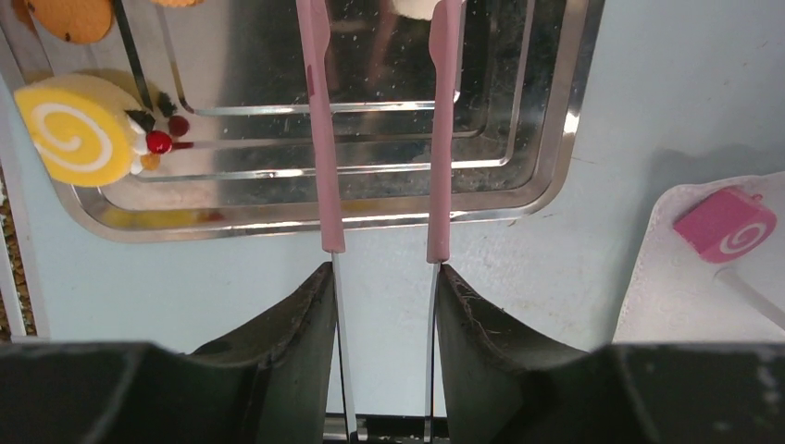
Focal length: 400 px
Which of the gripper's sides, left or right, faces the pink roll cake near (724, 225) from the wrist camera's view? Answer in JSON.

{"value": "right"}

For which would a laser rangefinder at the camera measure a longer light flight time: the yellow roll cake near (74, 129) or the pink roll cake near (724, 225)? Answer in JSON.

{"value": "the pink roll cake"}

If your eyes travel down the frame, which of the pink roll cake near (724, 225) or the yellow roll cake near (74, 129) is the final one they meet? Answer in JSON.

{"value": "the pink roll cake"}

If the pink roll cake near (724, 225) tows the yellow roll cake near (74, 129) behind it, which way is the pair heading in the image, left or right? Answer in JSON.

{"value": "right"}

Rebuilding this photo as paper cutout layers, should the pink roll cake near (724, 225) be placed in front of the yellow roll cake near (74, 129)? Answer in JSON.

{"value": "no"}

If fog creeps into the image from the bottom edge, which of the pink roll cake near (724, 225) or the yellow roll cake near (74, 129) is swallowed first? Answer in JSON.

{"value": "the pink roll cake"}

